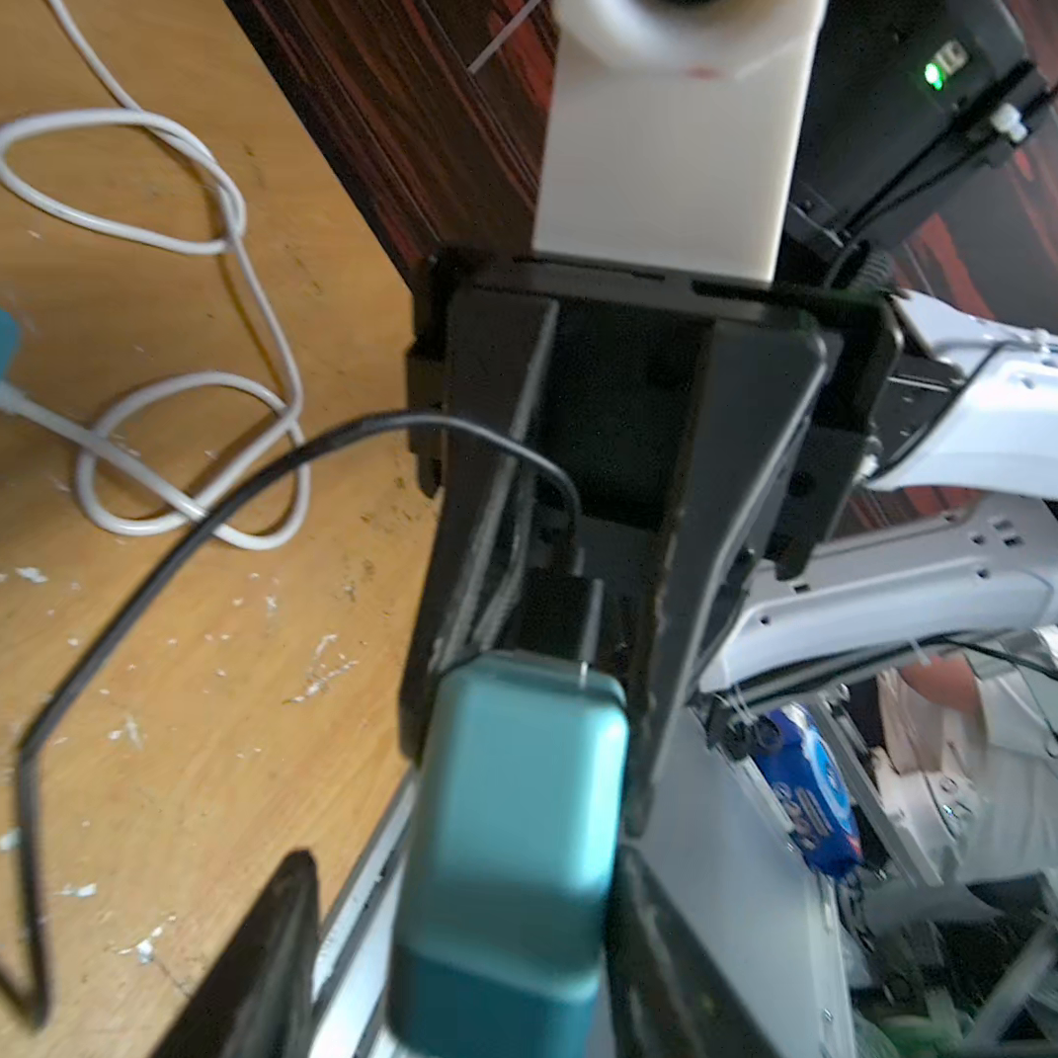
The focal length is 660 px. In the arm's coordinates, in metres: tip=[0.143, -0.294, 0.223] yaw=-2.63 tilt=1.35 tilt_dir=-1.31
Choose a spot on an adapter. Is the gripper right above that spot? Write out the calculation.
Adapter: at (513, 856)
Where the gripper would land: (449, 878)
Offset right in the image: about -0.008 m, after correcting for the viewing angle (in raw pixels, the point is right of the landing spot)
Offset up in the image: about -0.002 m
Image right, in the arm's axes = (cos(yaw), sin(yaw)) = (cos(-2.63), sin(-2.63)) = (-0.872, -0.490)
Image up, in the arm's axes = (-sin(yaw), cos(yaw)) = (0.490, -0.872)
Move = offset right * image right + offset up * image up = -0.008 * (-0.872, -0.490) + (-0.002) * (0.490, -0.872) = (0.006, 0.006) m
Target = tip + move = (0.143, -0.294) + (0.006, 0.006) = (0.149, -0.288) m
Length of the move = sqrt(0.006^2 + 0.006^2) = 0.008 m
Lined up (within 0.02 m)? 0.008 < 0.02, so yes
